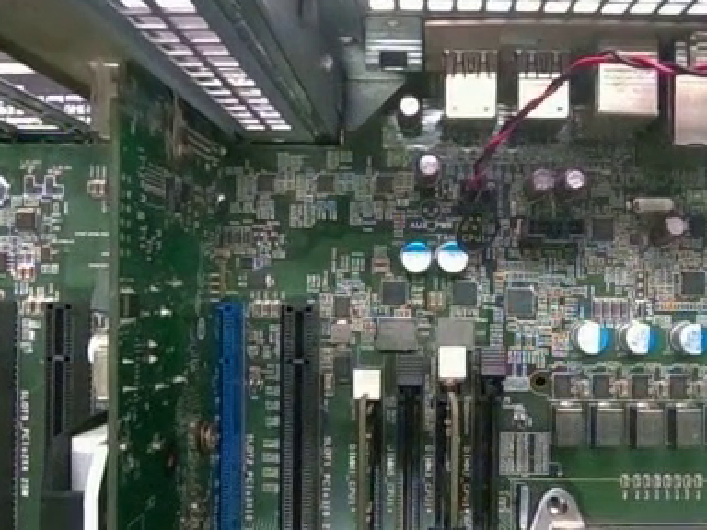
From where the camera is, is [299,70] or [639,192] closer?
[299,70]

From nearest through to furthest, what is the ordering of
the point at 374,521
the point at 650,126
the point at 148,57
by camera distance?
the point at 148,57, the point at 650,126, the point at 374,521

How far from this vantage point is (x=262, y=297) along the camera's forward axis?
19.7 cm

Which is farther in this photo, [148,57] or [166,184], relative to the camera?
[166,184]

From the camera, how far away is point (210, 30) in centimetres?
11.5

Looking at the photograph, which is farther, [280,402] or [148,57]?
[280,402]

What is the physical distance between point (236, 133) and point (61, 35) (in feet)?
0.23

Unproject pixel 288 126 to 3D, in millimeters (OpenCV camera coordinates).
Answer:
(-16, -34, 180)

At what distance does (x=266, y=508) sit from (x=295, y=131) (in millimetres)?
99

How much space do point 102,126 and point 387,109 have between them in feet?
0.27

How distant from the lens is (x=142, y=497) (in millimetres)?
137

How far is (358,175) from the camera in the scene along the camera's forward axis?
0.20 metres

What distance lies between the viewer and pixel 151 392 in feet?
0.47

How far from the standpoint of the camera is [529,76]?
17.8 centimetres

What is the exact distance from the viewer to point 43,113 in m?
0.18

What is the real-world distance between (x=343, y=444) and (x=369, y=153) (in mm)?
77

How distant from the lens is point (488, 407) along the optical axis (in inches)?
7.38

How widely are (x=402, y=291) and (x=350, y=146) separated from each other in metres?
0.04

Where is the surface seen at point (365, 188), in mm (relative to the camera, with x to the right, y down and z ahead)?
(3, -20, 196)

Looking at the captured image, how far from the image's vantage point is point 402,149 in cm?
19.5

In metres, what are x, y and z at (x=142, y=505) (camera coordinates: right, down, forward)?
(-0.039, 0.044, 0.137)

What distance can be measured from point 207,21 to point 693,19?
108 mm

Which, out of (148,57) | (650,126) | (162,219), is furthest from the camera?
(650,126)
